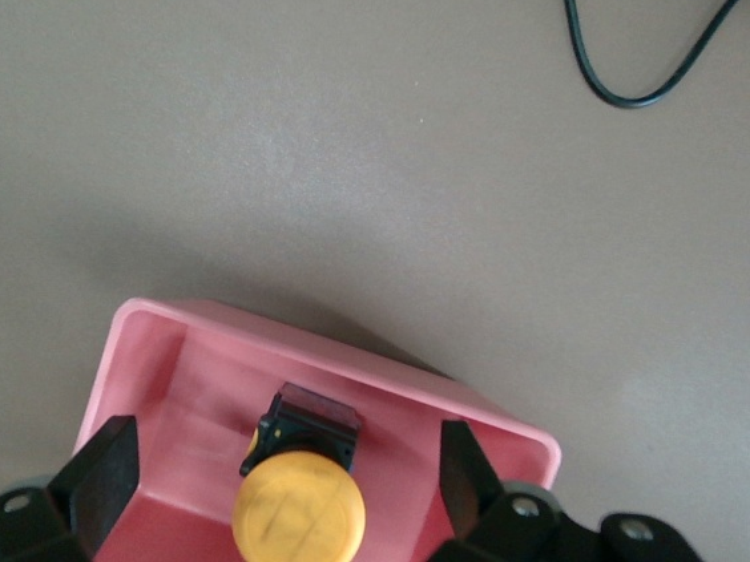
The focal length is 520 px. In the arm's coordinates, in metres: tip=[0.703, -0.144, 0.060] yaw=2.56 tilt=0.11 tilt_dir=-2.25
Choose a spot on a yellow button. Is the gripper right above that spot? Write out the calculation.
Yellow button: pixel (295, 506)
Going straight down, the gripper lands at: (294, 432)
Error right in the picture ≈ 0.002 m
Error up in the picture ≈ -0.016 m
Picture right, in the arm's axes = (cos(yaw), sin(yaw)) = (cos(2.56), sin(2.56)) = (-0.836, 0.549)
Picture up, in the arm's axes = (-sin(yaw), cos(yaw)) = (-0.549, -0.836)
Move = error right × picture right + error up × picture up = 0.002 × (-0.836, 0.549) + (-0.016) × (-0.549, -0.836) = (0.007, 0.014) m
Goal = tip + move = (0.703, -0.144) + (0.007, 0.014) = (0.710, -0.130) m
Length of the move = √(0.007² + 0.014²) = 0.016 m
Lined up (within 0.02 m)? 0.016 < 0.02, so yes
